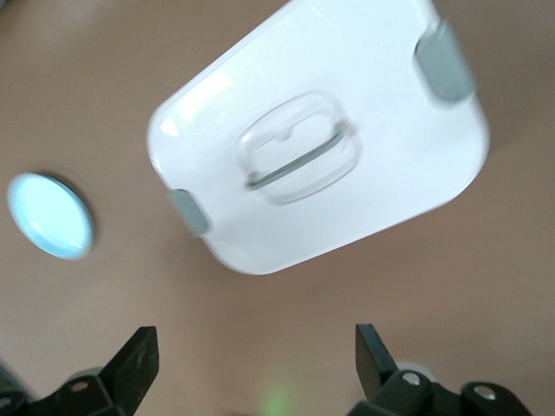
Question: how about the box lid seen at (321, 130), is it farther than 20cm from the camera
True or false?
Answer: True

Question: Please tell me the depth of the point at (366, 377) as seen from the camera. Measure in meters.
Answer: 0.130m

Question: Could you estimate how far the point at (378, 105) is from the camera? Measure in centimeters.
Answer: 31.1cm

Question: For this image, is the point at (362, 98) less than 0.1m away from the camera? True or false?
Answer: False

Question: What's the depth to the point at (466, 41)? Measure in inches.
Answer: 15.8in

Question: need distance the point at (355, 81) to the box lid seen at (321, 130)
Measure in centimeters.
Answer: 5.4cm

